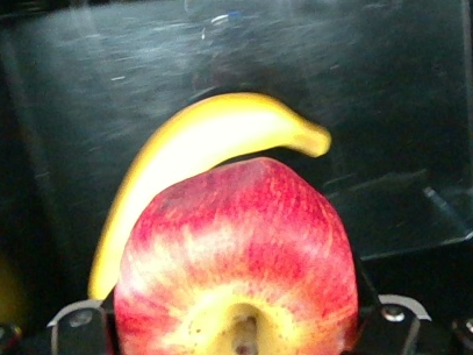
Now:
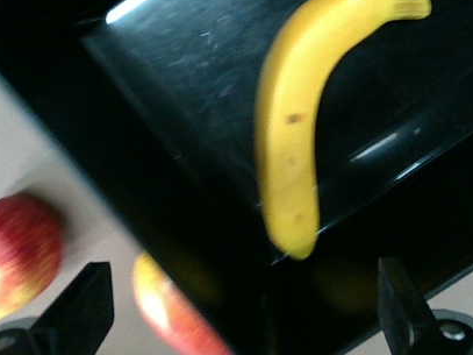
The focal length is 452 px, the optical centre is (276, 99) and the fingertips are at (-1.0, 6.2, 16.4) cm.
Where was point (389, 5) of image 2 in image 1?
[290, 132]
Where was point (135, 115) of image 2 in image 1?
[15, 121]
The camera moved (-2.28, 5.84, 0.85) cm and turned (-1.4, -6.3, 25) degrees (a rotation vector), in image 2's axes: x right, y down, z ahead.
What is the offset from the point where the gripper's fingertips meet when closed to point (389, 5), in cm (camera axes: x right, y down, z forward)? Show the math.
In image 1: (290, 132)
Lens distortion: small
Without the rotation = (290, 132) rotated by (1.4, 6.3, -25) degrees = (349, 102)
Parallax in y = 102 − 5 = 97 px
Pixels from centre = 102 − 99 = 3 px
Depth = (focal length × move down − pixels from centre × move ahead) / parallax = (452 × 5.84 − 3 × 0.85) / 97 = (2639.68 − 2.55) / 97 = 2637.13 / 97 = 27.2 cm
Right of the camera = (x − centre x) × depth / focal length = (389 − 276) × 27.2 / 452 = 6.8 cm
Down from the camera = (y − centre y) × depth / focal length = (5 − 99) × 27.2 / 452 = -5.7 cm
From the fingertips = (right, down, depth) − fingertips = (6.8, -5.7, 27.2) − (-1.0, 6.2, 16.4) = (7.8, -11.9, 10.8) cm
If I closed now, would that point be between the fingertips? no
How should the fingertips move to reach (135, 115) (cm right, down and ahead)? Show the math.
In image 1: (15, 121)
Lens distortion: small
Without the rotation = (15, 121) rotated by (1.4, 6.3, -25) degrees = (106, 201)
Parallax in y = 201 − 115 = 86 px
Pixels from centre = 201 − 99 = 102 px
Depth = (focal length × move down − pixels from centre × move ahead) / parallax = (452 × 5.84 − 102 × 0.85) / 86 = (2639.68 − 86.7) / 86 = 2552.98 / 86 = 29.7 cm
Right of the camera = (x − centre x) × depth / focal length = (135 − 276) × 29.7 / 452 = -9.3 cm
Down from the camera = (y − centre y) × depth / focal length = (115 − 99) × 29.7 / 452 = 1.1 cm
From the fingertips = (right, down, depth) − fingertips = (-9.3, 1.1, 29.7) − (-1.0, 6.2, 16.4) = (-8.3, -5.1, 13.3) cm
If I closed now, would that point be between the fingertips? no
